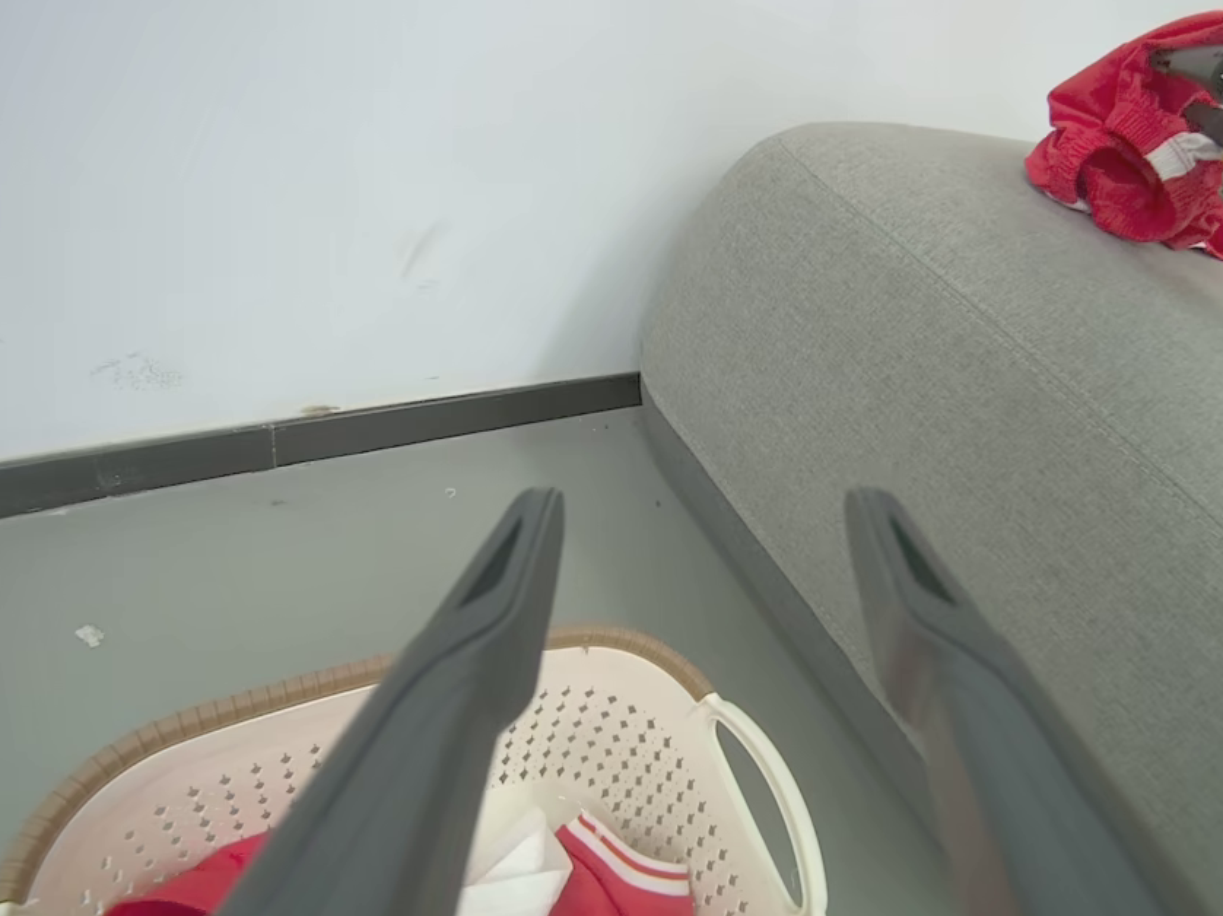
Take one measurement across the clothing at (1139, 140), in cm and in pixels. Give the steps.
True span: about 11.4 cm
Edge pixels: (1132, 240), (1147, 33)
Apparent span = sqrt((1147 - 1132)^2 + (240 - 33)^2) = 208 px
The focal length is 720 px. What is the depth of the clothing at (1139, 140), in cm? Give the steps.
Depth = focal length * true span / apparent span = 720 * 11.4 / 208 = 39.5 cm
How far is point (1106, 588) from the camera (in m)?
0.328
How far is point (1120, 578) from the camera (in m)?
0.324
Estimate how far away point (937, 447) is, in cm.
38.2
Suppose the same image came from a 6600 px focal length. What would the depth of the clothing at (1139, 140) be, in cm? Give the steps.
Depth = focal length * true span / apparent span = 6600 * 11.4 / 208 = 361.7 cm
